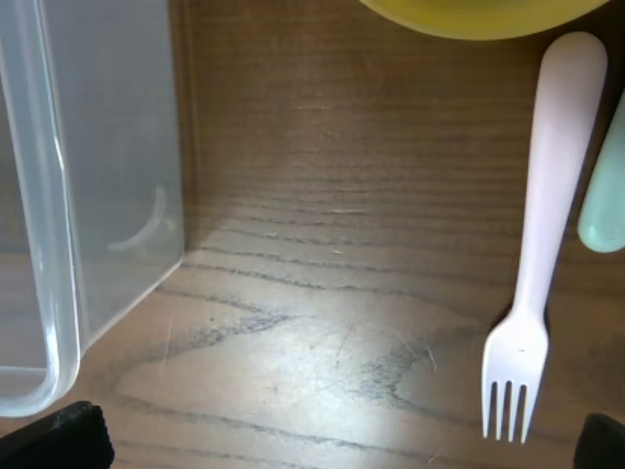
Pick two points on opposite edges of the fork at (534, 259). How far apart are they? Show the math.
Actual span ~ 16.7 cm
Opposite edges: (499, 439), (580, 33)
Span in the image = sqrt((580 - 499)**2 + (439 - 33)**2) = 414 px
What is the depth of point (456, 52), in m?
0.177
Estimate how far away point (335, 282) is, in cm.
21.1
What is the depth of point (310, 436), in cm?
23.7
